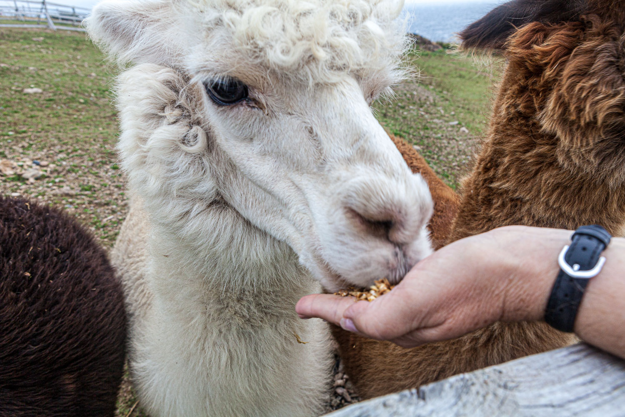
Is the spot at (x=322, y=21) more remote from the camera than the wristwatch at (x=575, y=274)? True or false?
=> True.
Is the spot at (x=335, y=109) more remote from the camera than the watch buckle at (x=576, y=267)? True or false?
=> True.
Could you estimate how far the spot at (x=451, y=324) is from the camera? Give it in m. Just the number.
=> 0.278
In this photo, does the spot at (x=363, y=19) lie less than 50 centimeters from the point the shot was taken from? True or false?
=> True.
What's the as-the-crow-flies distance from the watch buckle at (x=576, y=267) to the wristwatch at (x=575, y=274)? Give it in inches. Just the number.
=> 0.2
